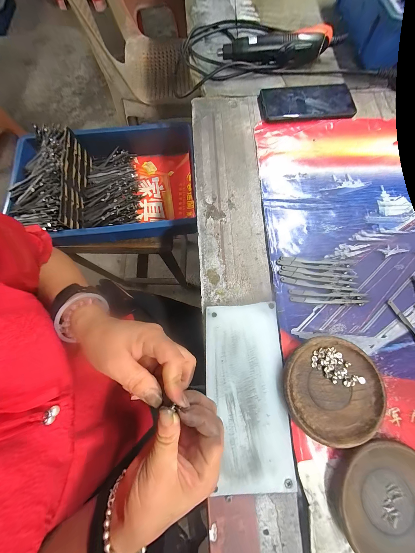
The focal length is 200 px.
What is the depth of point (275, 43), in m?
0.358
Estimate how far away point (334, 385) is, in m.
0.223
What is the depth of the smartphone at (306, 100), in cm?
35.8
